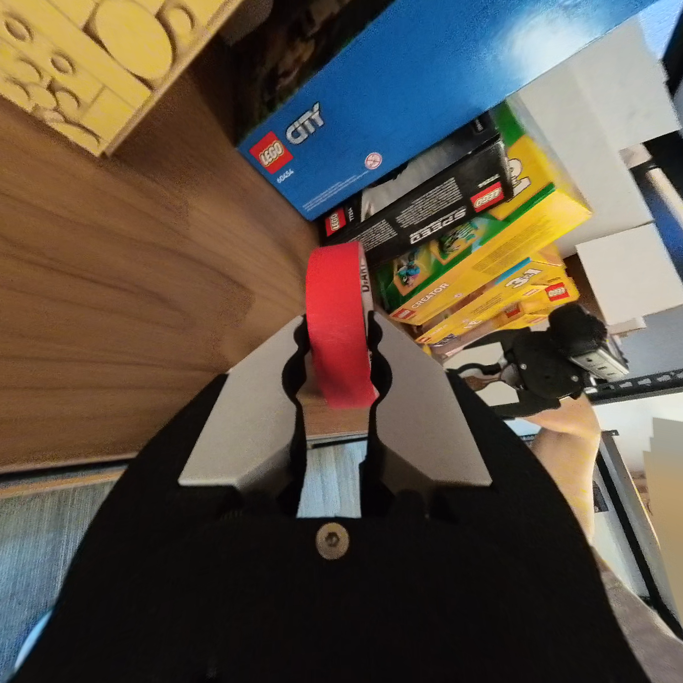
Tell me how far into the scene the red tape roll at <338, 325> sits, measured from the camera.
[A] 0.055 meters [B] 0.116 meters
[B] 0.116 meters
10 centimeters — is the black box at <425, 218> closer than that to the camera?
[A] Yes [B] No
[B] No
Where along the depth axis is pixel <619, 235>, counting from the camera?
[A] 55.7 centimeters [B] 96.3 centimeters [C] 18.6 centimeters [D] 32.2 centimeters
[D] 32.2 centimeters
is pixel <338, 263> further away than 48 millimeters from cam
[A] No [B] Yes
[B] Yes
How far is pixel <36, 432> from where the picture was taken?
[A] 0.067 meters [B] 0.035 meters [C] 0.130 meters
[A] 0.067 meters
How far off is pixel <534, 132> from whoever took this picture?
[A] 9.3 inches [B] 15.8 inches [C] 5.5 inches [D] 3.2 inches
[A] 9.3 inches
